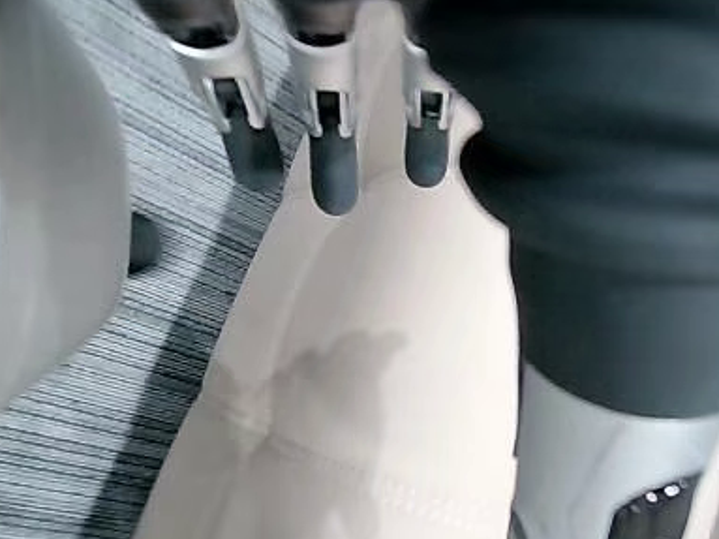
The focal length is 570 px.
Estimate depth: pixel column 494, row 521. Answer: Around 0.280 meters.
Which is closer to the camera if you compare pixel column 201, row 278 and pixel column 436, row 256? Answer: Pixel column 436, row 256.
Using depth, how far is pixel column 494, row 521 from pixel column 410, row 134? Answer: Around 0.211 meters.
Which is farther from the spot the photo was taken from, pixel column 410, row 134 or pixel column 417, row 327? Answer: Pixel column 417, row 327.
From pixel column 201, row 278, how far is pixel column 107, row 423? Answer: Around 0.167 meters.
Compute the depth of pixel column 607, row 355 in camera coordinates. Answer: Around 0.061 meters.
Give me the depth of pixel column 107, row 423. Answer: Around 0.575 meters.
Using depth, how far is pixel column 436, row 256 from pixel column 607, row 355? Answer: Around 0.251 meters.
